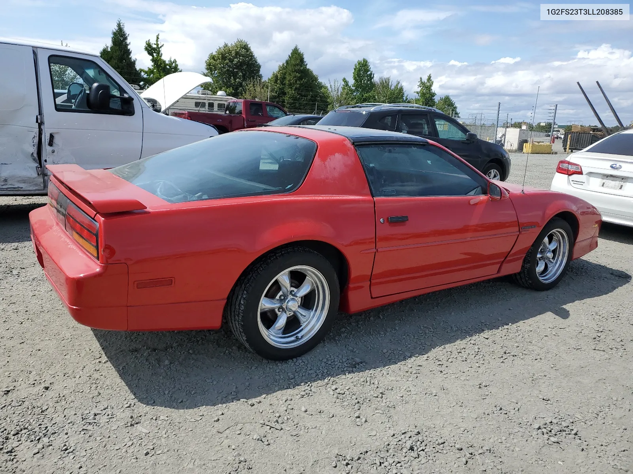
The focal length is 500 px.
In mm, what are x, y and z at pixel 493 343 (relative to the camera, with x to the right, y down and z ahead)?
(1225, 736, 3443)

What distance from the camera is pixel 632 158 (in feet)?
21.1

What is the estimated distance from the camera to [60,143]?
5.87 m

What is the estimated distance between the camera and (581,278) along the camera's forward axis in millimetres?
4984

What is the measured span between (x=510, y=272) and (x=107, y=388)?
322 cm

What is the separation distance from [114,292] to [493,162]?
8.72 metres

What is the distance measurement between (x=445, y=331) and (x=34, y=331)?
2738 millimetres

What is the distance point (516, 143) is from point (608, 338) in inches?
1149

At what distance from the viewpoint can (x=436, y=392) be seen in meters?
2.80

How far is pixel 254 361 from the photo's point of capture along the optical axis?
2980mm

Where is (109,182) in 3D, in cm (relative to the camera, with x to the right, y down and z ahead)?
(-125, -33, 302)

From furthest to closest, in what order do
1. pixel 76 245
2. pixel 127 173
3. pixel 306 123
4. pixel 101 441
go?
1. pixel 306 123
2. pixel 127 173
3. pixel 76 245
4. pixel 101 441

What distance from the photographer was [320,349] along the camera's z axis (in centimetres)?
319

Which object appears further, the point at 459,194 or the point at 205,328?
the point at 459,194

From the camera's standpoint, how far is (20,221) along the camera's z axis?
6074 millimetres

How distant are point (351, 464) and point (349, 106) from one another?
7.80 metres

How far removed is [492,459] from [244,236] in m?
1.62

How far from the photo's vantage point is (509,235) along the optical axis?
4.00m

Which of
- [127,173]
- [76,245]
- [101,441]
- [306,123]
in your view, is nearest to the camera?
[101,441]

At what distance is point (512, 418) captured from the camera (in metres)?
2.61

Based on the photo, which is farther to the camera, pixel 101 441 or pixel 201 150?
pixel 201 150

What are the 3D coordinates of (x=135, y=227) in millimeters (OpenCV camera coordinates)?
(-872, -45, 2396)

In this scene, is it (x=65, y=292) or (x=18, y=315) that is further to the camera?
(x=18, y=315)
